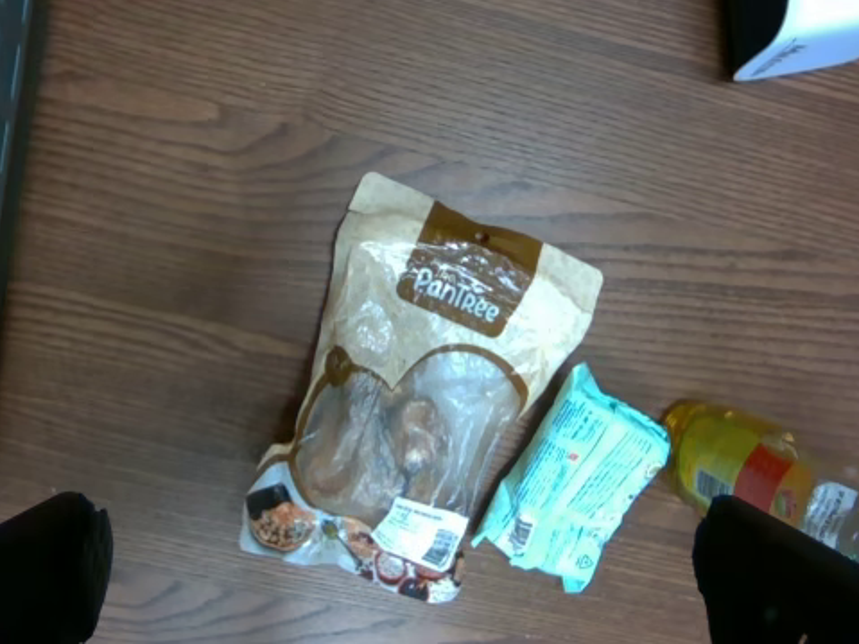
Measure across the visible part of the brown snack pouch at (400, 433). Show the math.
Real size ≈ 21.3 cm
Endpoints: (345, 568), (485, 226)
Apparent size = √((485 - 345)² + (568 - 226)²) = 370 px
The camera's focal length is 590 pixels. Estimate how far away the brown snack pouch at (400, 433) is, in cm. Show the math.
Distance = focal length · real size / apparent size = 590 · 21.3 / 370 = 34.0 cm
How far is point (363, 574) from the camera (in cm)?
33.8
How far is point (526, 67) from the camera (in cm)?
34.1
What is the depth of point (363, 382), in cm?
32.0
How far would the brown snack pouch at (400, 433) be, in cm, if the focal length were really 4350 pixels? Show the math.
Distance = focal length · real size / apparent size = 4350 · 21.3 / 370 = 250.4 cm
